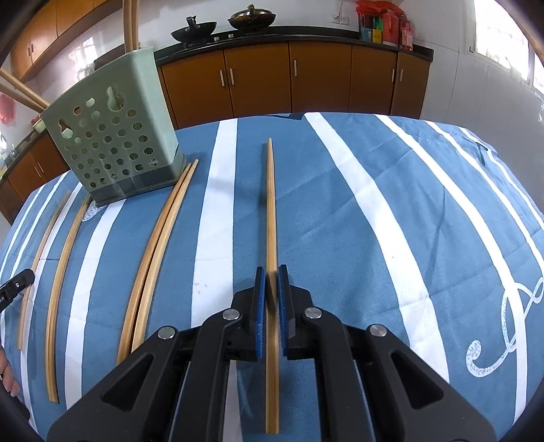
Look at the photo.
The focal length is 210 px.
Checking the spot at pixel (278, 47) against the spot at pixel (211, 154), the farther from the camera turns out to be the spot at pixel (278, 47).
From the viewpoint of this photo, the spot at pixel (232, 114) is 1192mm away.
In camera coordinates, the spot at pixel (441, 139) has a depth of 257mm.
The depth at the spot at pixel (332, 292) is 119mm.
